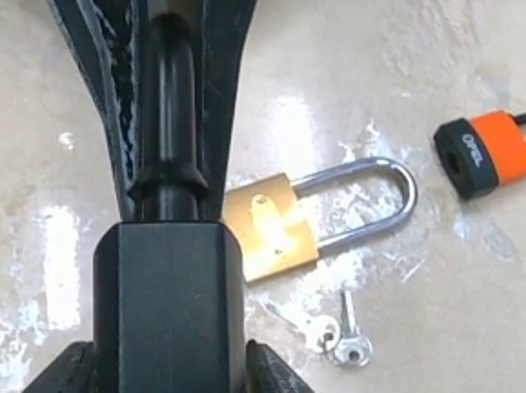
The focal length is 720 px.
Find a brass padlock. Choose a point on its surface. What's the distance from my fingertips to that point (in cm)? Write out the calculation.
Where the fingertips would meet: pixel (173, 357), depth ≈ 14.9 cm
Brass padlock: pixel (264, 215), depth ≈ 41.4 cm
Forward = object depth − fingertip depth = 41.4 − 14.9 = 26.5 cm
Right of the fingertips ≈ 5.0 cm
Down from the fingertips ≈ -5.0 cm
Straight-line distance = √(forward² + right² + down²) = √(26.5² + 5.0² + (-5.0)²) = 27.4 cm
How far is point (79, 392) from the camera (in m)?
0.11
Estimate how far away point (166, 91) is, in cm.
12.6
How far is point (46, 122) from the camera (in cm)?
46.2
